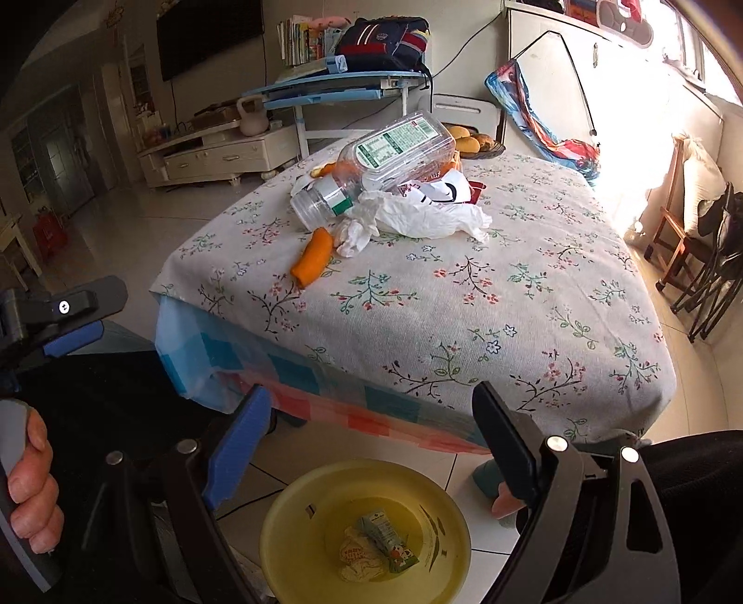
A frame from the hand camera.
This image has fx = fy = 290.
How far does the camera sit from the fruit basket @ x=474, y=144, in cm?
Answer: 40.6 centimeters
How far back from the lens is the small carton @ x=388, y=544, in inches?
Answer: 13.6 inches
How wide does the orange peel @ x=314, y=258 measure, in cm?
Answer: 2.4 centimeters
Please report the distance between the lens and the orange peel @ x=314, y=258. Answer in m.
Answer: 0.222 meters
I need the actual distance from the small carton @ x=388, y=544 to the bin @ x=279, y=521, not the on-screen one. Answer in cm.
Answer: 21.6 centimeters
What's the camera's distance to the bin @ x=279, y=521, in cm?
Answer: 24.4 centimeters
